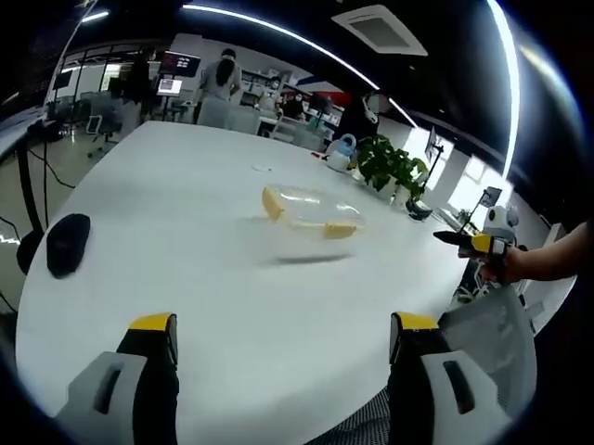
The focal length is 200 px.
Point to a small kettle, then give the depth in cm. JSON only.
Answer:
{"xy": [342, 152], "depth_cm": 98.6}

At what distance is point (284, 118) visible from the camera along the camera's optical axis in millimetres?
2852

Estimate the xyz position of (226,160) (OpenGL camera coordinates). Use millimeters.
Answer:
(-188, 185, -530)

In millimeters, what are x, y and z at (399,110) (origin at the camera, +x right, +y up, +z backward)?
(3038, 3204, -4250)

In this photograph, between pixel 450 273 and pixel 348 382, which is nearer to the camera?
pixel 348 382

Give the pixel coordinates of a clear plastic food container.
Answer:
(309, 212)

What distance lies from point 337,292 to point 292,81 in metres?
6.281

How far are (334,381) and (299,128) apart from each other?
3.116m

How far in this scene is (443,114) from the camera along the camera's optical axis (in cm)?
316.5

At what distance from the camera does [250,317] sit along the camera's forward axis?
18.1 cm

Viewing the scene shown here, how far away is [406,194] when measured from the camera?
0.804m

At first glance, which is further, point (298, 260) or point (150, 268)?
point (298, 260)

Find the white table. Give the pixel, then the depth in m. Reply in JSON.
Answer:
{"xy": [186, 250], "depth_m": 0.217}

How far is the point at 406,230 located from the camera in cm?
62.2

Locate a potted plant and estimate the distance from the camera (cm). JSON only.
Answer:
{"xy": [395, 168], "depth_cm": 77.1}

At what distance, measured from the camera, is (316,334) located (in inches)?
7.46

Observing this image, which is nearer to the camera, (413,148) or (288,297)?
(288,297)

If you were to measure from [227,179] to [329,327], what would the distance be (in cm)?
36.9

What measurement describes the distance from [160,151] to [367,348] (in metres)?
0.629

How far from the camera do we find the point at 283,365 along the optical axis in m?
0.147

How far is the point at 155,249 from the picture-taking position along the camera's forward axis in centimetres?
19.6
